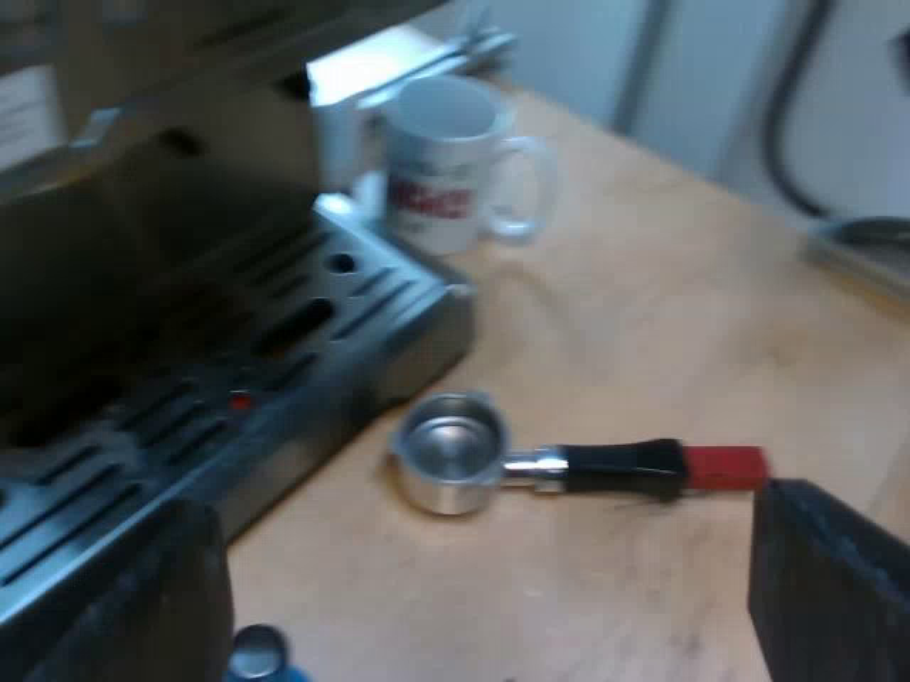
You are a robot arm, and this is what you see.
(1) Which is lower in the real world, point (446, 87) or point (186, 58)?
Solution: It's point (446, 87).
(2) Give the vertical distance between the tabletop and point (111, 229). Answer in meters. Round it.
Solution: Its height is 0.10 m.
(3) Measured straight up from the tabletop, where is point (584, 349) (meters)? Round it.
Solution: Its height is 0.00 m.
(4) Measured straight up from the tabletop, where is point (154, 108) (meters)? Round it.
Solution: Its height is 0.23 m.
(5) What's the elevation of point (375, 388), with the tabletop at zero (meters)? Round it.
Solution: Its height is 0.04 m.
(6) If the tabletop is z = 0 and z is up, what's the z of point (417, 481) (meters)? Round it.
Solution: It's 0.03 m up.
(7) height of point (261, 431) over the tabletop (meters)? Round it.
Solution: Its height is 0.06 m.
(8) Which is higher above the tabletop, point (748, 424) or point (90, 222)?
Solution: It's point (90, 222).
